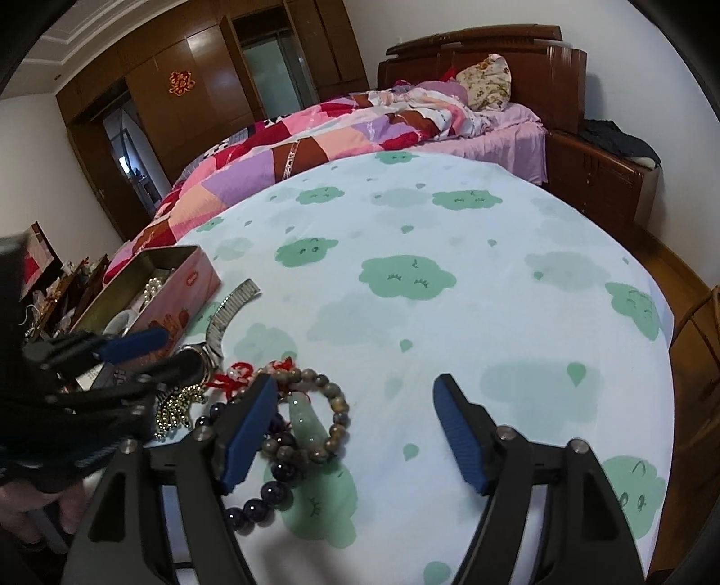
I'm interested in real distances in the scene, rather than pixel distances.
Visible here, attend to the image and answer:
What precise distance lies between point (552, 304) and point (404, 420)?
0.375ft

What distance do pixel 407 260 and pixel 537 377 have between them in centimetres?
12.7

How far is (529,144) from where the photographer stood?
85.4cm

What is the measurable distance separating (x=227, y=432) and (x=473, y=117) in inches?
48.73

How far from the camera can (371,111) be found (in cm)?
96.9

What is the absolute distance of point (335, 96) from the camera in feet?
8.24

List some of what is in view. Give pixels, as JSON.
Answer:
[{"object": "beaded bracelets", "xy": [311, 427]}]

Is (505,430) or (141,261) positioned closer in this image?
(505,430)

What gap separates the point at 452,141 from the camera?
2.853 feet

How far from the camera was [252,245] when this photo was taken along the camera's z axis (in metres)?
0.30

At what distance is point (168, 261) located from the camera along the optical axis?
28.5 centimetres

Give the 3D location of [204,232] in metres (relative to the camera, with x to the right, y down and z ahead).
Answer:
(-0.220, -0.112, 0.363)

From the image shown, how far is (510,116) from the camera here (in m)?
0.90

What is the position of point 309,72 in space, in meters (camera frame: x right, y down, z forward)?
(-0.464, -2.589, 2.196)

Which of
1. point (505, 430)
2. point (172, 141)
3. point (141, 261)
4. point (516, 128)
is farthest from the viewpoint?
point (172, 141)

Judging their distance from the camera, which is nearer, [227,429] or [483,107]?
[227,429]

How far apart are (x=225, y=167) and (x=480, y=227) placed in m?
0.95

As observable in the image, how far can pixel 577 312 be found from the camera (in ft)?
0.41
